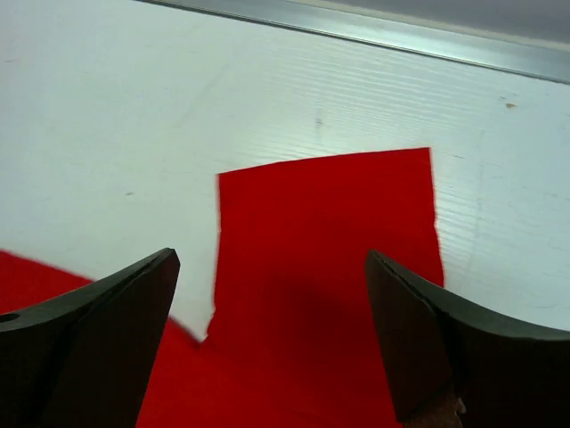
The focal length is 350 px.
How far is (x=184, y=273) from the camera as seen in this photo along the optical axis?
0.289 m

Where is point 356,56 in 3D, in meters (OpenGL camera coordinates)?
(0.055, 0.125, -0.267)

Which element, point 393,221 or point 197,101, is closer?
point 393,221

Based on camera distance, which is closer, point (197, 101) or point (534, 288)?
point (534, 288)

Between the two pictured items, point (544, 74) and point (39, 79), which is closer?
point (544, 74)

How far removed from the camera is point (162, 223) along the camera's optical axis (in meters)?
0.296

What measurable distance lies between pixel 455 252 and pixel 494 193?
49 mm

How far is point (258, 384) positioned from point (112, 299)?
205 mm

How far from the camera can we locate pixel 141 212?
0.987ft

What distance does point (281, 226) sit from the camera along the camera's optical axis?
0.268 meters

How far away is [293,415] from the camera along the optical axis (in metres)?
0.261

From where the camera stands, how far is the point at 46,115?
329mm

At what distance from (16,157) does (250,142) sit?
0.785ft

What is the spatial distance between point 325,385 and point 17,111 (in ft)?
1.246

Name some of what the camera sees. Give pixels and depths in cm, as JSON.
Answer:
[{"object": "short sleeve", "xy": [329, 233], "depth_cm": 26.0}]

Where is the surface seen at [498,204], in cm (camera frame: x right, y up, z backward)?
(14.7, 1.0, -23.9)

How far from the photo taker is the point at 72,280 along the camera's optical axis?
1.023 ft

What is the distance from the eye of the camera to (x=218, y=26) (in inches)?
11.59
